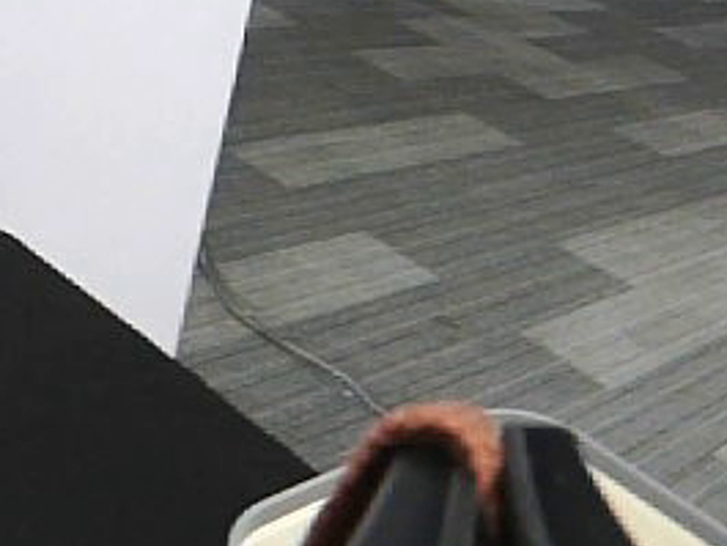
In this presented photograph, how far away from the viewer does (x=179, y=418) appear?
3.404 feet

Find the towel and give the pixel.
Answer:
[385, 445]

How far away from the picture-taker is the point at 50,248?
141.5 cm

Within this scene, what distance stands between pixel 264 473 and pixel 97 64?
0.535 m

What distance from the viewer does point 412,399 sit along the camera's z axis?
2.455 metres

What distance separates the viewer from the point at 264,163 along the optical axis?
323.3 cm

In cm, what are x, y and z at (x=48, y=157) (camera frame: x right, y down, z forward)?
(-30.7, -11.4, 135.5)

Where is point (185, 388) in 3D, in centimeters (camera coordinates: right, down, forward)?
(-13.7, 8.8, 107.7)

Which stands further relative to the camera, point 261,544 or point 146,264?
point 146,264

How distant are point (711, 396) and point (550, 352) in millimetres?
340

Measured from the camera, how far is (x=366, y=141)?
3.504 metres

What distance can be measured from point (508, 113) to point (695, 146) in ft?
1.962

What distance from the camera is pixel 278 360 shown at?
2.462 m

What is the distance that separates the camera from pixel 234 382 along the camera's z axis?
2370 millimetres

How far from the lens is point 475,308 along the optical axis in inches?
110.79

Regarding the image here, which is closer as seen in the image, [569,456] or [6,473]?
[569,456]

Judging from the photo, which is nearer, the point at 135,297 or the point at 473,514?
the point at 473,514

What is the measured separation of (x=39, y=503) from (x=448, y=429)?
2.758ft
